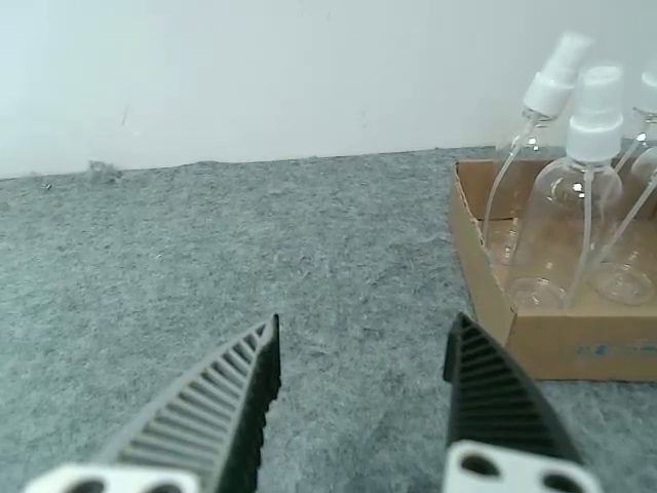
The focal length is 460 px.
In this image, the depth of the spot at pixel (522, 169) is roughly 34.0 centimeters.
The spot at pixel (474, 174) has a depth from the camera of 34.1 centimeters.
The straight-line distance between the spot at pixel (418, 320) and the spot at pixel (522, 169) is 14.2 centimeters.
Seen from the camera, the spot at pixel (102, 127) lies at a depth of 44.8 centimeters.
Of the spot at pixel (186, 175) and the spot at pixel (315, 445), the one with the larger depth is the spot at pixel (186, 175).
Depth-wise, of the spot at pixel (418, 320) and the spot at pixel (46, 155), the nearer is the spot at pixel (418, 320).
The real-world distance between the spot at pixel (186, 175) and the spot at pixel (315, 445) is approximately 31.3 centimeters.
